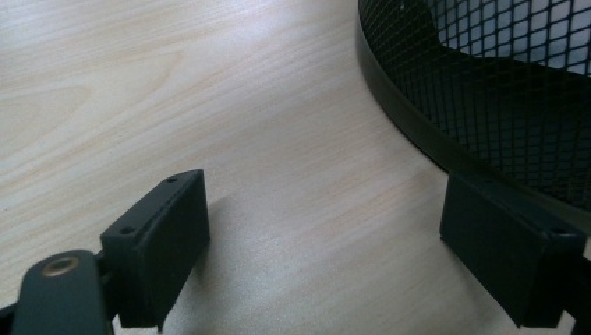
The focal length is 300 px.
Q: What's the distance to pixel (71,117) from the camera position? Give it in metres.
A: Roughly 0.155 m
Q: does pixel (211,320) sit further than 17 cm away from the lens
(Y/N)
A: N
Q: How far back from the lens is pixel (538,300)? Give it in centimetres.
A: Roughly 6.7 cm
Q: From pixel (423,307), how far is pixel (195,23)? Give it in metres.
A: Roughly 0.198 m
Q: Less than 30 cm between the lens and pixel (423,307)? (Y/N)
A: Y
